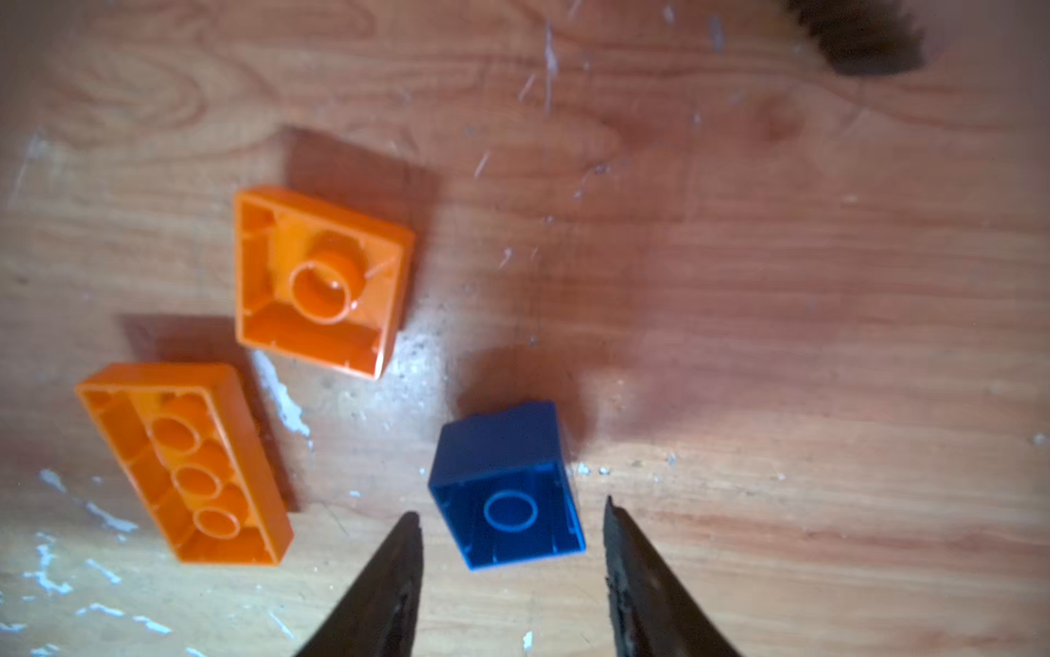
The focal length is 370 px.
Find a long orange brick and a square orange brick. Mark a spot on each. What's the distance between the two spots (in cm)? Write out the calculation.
Long orange brick: pixel (187, 467), depth ≈ 10.4 cm
Square orange brick: pixel (324, 278), depth ≈ 8.2 cm
Offset across the image ≈ 6.9 cm
Depth offset = 10.4 - 8.2 = 2.2 cm
Distance = √(offset across the image² + depth offset²) = √(6.9² + 2.2²) = 7.2 cm
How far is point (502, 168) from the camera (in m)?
0.079
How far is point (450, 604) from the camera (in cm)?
14.7
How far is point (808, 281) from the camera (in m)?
0.089
